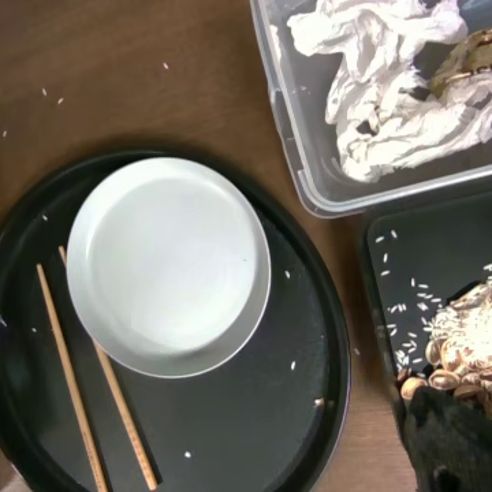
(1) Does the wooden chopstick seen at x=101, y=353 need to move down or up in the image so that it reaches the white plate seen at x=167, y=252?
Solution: up
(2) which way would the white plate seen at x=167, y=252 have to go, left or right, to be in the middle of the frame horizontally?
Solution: right
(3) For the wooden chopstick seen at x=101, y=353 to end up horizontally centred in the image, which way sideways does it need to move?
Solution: right
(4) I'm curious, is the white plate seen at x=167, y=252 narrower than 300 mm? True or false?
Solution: true
